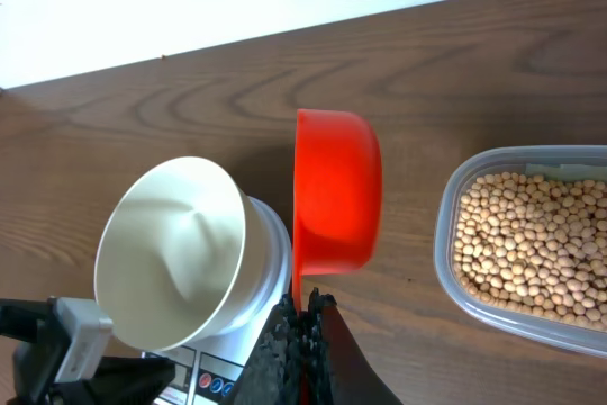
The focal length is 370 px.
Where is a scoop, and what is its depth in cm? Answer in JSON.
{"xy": [337, 158], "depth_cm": 9.6}
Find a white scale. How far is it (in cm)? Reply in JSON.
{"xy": [210, 360], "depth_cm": 34.6}
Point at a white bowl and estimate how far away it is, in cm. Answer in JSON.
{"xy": [182, 243], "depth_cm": 38.2}
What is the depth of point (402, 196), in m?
0.338
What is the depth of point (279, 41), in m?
0.482
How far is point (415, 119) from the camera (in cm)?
35.9
